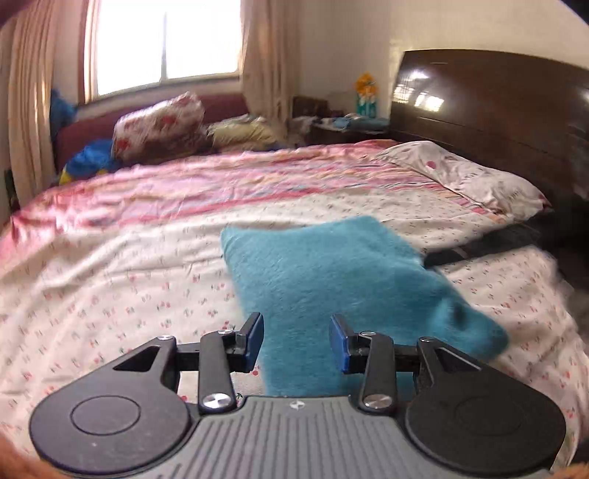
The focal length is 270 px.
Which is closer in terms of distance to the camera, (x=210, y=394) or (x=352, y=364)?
(x=210, y=394)

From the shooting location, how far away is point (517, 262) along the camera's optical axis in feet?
1.353

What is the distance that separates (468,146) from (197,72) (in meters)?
2.051

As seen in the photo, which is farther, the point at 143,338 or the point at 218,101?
the point at 218,101

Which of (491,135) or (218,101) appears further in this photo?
(218,101)

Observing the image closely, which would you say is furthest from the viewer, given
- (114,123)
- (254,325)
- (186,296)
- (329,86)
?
(329,86)

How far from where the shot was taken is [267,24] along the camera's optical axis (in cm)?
154.1

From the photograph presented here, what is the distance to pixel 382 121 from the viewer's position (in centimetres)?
145.7

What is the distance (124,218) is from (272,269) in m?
0.482

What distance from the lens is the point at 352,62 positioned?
1.697m

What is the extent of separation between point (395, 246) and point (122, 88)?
2.411m

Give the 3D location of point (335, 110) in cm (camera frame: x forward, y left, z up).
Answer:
(201.6, -31.5, 118.6)

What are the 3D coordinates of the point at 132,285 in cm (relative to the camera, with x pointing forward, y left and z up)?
(34.2, 23.6, -4.2)

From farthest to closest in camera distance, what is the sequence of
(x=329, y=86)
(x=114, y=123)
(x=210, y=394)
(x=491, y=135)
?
1. (x=329, y=86)
2. (x=114, y=123)
3. (x=491, y=135)
4. (x=210, y=394)

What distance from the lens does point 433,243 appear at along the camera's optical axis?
0.456 m

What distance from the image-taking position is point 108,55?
4.599 ft

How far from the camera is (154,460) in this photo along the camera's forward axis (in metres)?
0.037

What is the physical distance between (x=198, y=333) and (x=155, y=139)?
1446 millimetres

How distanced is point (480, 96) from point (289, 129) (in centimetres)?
143.5

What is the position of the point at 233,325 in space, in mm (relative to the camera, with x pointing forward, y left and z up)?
(289, 69, -76)

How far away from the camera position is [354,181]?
2.454 feet

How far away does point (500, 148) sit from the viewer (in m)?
0.823

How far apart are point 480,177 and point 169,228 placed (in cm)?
91.4
